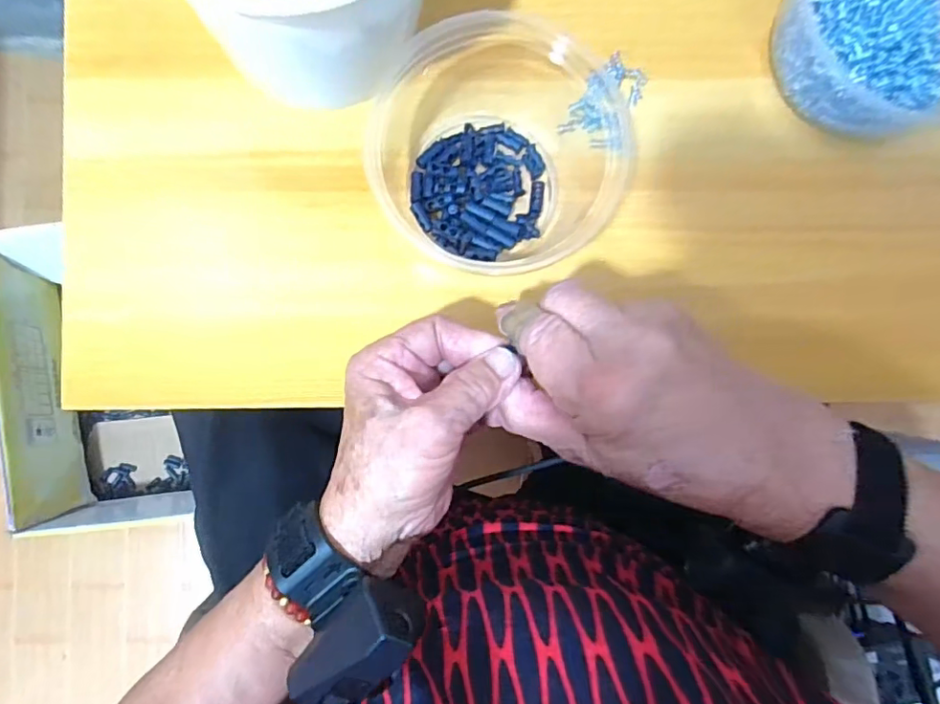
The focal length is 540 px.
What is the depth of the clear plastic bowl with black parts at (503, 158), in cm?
31.9
